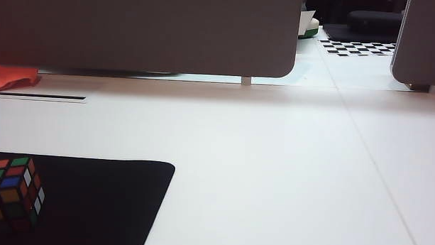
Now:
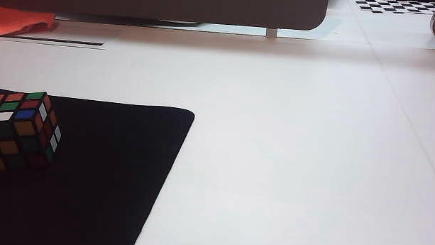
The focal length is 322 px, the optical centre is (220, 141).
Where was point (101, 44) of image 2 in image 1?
[84, 98]
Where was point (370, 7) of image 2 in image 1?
[337, 50]
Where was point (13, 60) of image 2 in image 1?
out of view
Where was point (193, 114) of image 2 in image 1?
[173, 167]
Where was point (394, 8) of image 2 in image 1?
[358, 50]
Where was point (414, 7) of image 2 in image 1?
[377, 49]
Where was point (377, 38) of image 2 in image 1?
[344, 82]
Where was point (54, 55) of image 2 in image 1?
[37, 111]
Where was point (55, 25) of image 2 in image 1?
[38, 79]
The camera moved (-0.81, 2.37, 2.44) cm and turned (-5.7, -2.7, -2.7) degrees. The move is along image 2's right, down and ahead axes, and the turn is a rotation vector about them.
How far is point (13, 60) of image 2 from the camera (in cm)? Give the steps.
Same point in image 1: out of view, so can't triangulate
Depth by eye ≈ 56.3 cm
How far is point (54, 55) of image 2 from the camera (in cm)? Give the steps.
Same point in image 1: (37, 111)
Lens distortion: small
Corrected for the turn = (37, 111) rotated by (5.7, 2.7, 2.7) degrees = (56, 71)
Disparity in y = 71 - 55 = 16 px
Pixels from centre = 71 - 141 = -70 px
Depth = (focal length · move down - pixels from centre · move ahead) / disparity = (322 · 2.37 - (-70) · 2.44) / 16 = (763.14 - (-170.8)) / 16 = 933.94 / 16 = 58.4 cm
